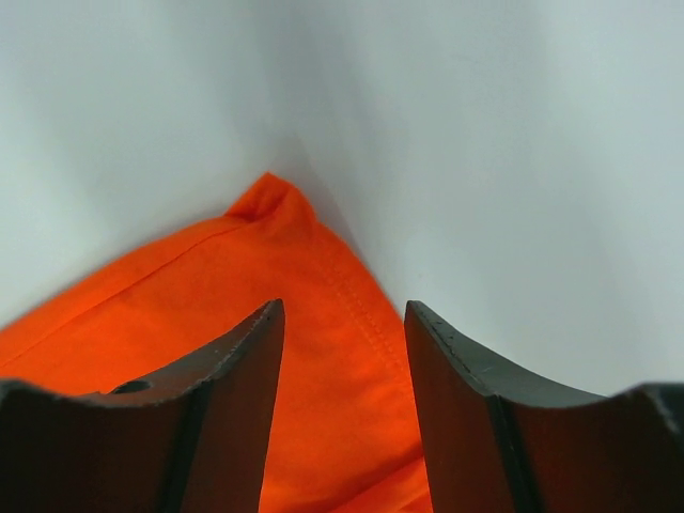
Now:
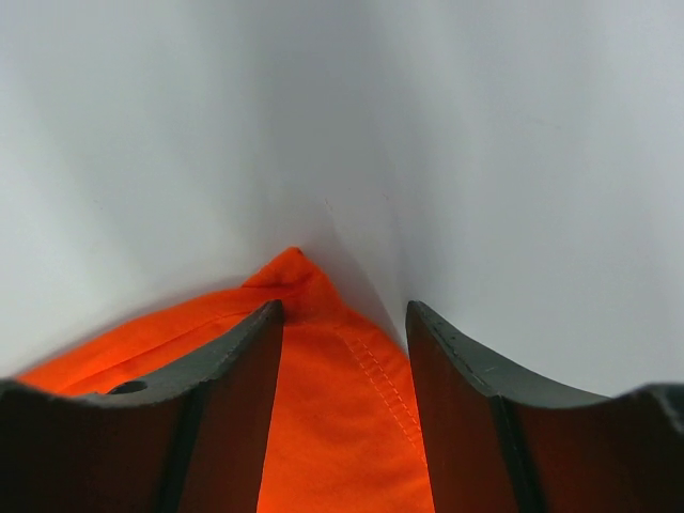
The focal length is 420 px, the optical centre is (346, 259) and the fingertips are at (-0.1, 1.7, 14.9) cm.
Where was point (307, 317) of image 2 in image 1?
[283, 238]
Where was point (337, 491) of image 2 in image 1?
[314, 405]
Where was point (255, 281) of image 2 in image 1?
[237, 209]
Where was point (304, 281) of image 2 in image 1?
[281, 204]
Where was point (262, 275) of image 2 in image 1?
[243, 202]
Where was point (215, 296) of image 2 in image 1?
[202, 225]
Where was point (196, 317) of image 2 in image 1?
[186, 244]
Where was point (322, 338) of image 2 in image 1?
[296, 256]
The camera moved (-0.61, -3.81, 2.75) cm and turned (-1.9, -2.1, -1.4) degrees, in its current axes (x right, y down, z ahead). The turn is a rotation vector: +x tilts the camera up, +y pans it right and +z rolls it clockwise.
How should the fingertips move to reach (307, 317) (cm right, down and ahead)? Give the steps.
In image 1: (283, 238)
Lens distortion: small
With the camera's turn undone = (283, 238) rotated by (1.9, 2.1, 1.4) degrees = (299, 223)
Shift in y = 223 - 317 = -94 px
Pixels from centre = 223 - 259 = -36 px
Depth = (focal length * move down - pixels from centre * move ahead) / shift = (420 * (-3.81) - (-36) * 2.75) / (-94) = (-1600.2 - (-99)) / (-94) = -1501.2 / (-94) = 16.0 cm
Right of the camera = (x - centre x) * depth / focal length = (307 - 346) * 16.0 / 420 = -1.5 cm
Down from the camera = (y - centre y) * depth / focal length = (317 - 259) * 16.0 / 420 = 2.2 cm
Offset = (right, down, depth) - fingertips = (-1.5, 2.2, 16.0) - (-0.1, 1.7, 14.9) = (-1.4, 0.5, 1.1) cm
Is that point where the fingertips would close? maybe
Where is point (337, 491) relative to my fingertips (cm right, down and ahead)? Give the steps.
In image 1: (314, 405)
Lens distortion: small
With the camera's turn undone = (314, 405) rotated by (1.9, 2.1, 1.4) degrees = (326, 389)
Shift in y = 389 - 491 = -102 px
Pixels from centre = 389 - 259 = 130 px
Depth = (focal length * move down - pixels from centre * move ahead) / shift = (420 * (-3.81) - 130 * 2.75) / (-102) = (-1600.2 - 357.5) / (-102) = -1957.7 / (-102) = 19.2 cm
Right of the camera = (x - centre x) * depth / focal length = (337 - 346) * 19.2 / 420 = -0.4 cm
Down from the camera = (y - centre y) * depth / focal length = (491 - 259) * 19.2 / 420 = 10.6 cm
Offset = (right, down, depth) - fingertips = (-0.4, 10.6, 19.2) - (-0.1, 1.7, 14.9) = (-0.3, 8.9, 4.3) cm
Is that point where the fingertips would close? no
